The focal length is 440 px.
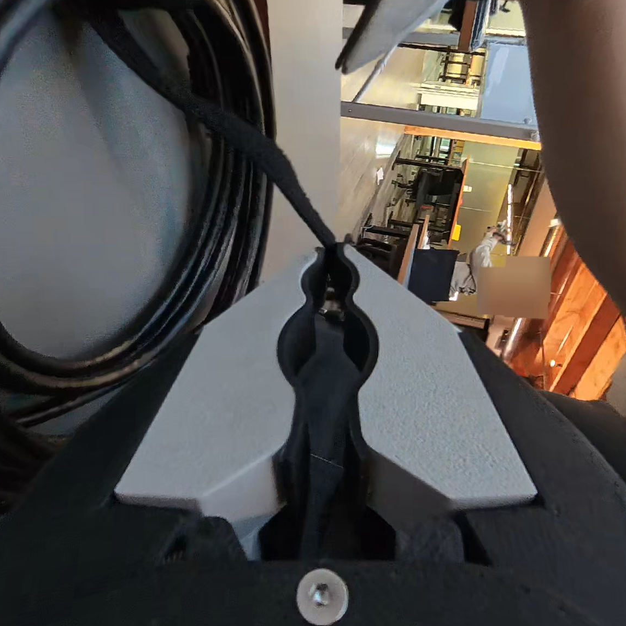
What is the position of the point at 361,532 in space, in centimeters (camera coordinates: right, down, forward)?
(2.6, 11.6, 24.2)

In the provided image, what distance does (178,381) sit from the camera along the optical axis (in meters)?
0.087

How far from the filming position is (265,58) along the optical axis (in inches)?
7.83

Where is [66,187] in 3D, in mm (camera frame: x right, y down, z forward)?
(-79, -41, 144)

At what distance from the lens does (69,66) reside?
0.135 meters

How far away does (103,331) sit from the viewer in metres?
0.177

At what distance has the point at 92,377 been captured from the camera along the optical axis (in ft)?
0.528

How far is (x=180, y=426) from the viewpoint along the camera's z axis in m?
0.078

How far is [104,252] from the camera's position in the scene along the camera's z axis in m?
0.168

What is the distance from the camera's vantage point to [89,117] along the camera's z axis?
0.146 meters

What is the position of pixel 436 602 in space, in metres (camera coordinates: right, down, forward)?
(0.014, 0.032, 0.051)

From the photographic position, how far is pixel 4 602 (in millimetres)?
57
